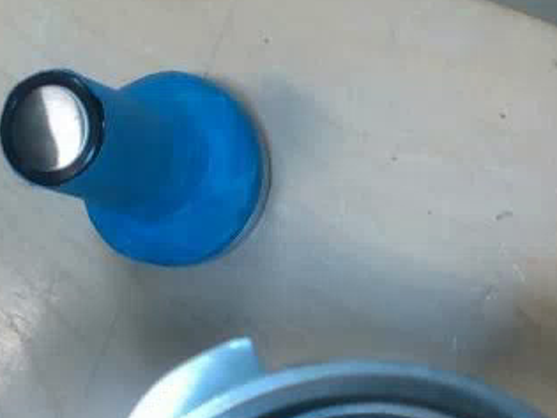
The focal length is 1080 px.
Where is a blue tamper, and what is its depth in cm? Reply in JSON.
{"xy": [158, 167], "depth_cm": 25.2}
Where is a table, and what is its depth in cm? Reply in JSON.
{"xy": [485, 211], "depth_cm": 27.3}
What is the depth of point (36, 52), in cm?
30.6
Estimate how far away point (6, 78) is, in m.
0.308
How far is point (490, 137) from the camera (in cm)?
27.3
